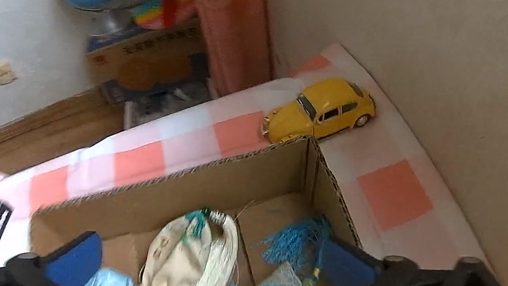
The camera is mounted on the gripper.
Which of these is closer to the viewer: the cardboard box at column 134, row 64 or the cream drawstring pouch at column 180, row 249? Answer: The cream drawstring pouch
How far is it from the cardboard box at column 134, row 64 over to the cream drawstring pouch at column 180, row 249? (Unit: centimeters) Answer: Roughly 78.5 cm
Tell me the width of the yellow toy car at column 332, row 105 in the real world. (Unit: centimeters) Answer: Roughly 4.9 cm
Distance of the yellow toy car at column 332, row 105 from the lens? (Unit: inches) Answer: Roughly 11.7 in
